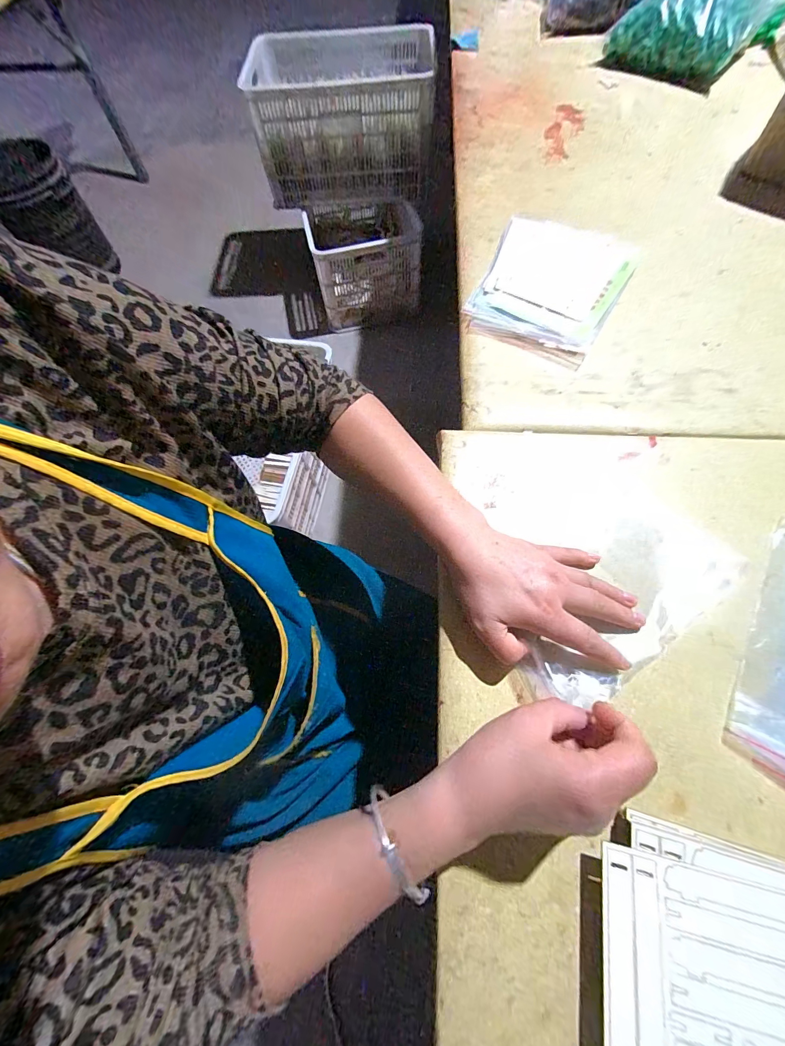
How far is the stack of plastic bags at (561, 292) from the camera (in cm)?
51.9
